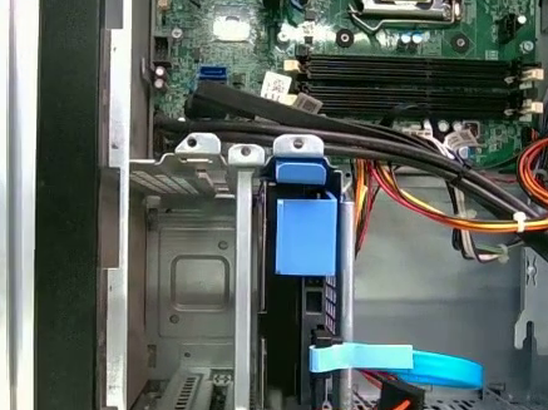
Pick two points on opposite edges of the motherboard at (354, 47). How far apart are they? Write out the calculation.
Physical span ≈ 24.2 cm
Endpoints: (154, 47), (536, 47)
Span in pixels = 536 − 154 = 382 px
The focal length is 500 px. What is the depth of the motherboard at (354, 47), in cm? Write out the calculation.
Depth = focal length × physical span / span in pixels = 500 × 24.2 / 382 = 31.7 cm
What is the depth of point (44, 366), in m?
0.150
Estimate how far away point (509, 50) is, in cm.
31.7
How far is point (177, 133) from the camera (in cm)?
27.3
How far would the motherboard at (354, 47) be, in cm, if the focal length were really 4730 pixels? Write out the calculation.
Depth = focal length × physical span / span in pixels = 4730 × 24.2 / 382 = 299.6 cm
